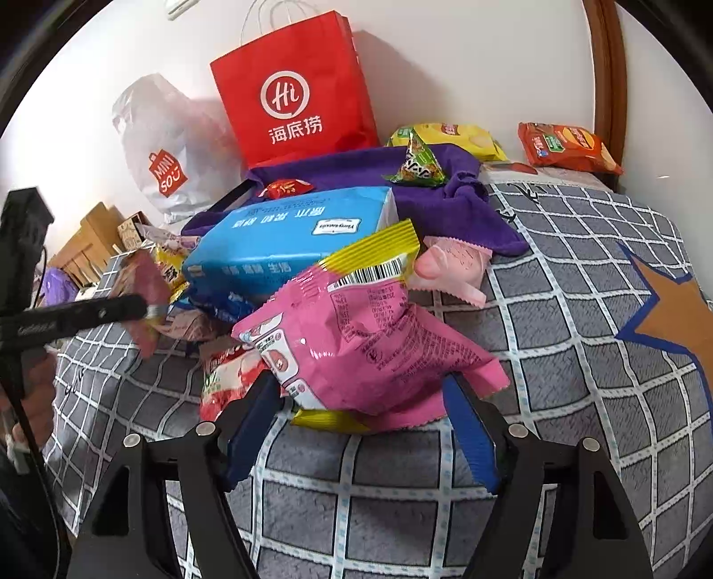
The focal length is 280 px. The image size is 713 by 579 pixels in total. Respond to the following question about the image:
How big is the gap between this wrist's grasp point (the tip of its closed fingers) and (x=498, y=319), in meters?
0.090

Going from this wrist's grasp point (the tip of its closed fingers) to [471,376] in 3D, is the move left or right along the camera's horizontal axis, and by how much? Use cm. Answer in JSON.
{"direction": "right", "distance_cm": 4.5}

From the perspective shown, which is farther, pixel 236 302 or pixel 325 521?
pixel 236 302

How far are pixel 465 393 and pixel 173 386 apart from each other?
19.6 cm

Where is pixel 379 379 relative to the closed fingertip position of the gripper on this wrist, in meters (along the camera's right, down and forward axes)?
(0.005, -0.009, -0.030)

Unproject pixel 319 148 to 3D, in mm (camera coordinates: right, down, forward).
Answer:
(-68, -244, 379)

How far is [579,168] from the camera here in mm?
310

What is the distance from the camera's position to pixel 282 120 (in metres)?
0.353

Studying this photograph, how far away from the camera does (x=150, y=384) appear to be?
0.168 metres

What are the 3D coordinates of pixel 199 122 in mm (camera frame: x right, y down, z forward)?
(-297, -330, 354)

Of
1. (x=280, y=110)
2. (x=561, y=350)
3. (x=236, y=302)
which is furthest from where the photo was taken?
(x=280, y=110)

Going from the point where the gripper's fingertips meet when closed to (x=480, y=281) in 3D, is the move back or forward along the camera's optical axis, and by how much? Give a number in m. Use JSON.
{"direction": "forward", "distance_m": 0.046}

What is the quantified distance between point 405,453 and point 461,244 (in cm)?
14.5

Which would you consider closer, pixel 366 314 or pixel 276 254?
pixel 366 314

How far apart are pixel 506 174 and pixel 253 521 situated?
1.415ft

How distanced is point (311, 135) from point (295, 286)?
0.364m

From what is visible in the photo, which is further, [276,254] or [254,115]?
[254,115]

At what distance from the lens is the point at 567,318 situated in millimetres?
137

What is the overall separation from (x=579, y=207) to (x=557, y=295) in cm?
16.3

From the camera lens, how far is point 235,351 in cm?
15.0

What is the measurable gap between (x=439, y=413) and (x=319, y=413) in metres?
0.052

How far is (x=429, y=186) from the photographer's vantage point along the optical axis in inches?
11.41

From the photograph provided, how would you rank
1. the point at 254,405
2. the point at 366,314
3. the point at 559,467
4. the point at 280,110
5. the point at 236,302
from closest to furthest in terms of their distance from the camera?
the point at 559,467 < the point at 254,405 < the point at 366,314 < the point at 236,302 < the point at 280,110

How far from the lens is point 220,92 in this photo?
31.1 cm

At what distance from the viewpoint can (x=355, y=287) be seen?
0.103m

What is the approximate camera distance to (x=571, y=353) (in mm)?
122

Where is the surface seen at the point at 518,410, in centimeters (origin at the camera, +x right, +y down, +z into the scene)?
(7.8, 5.3, 11.3)
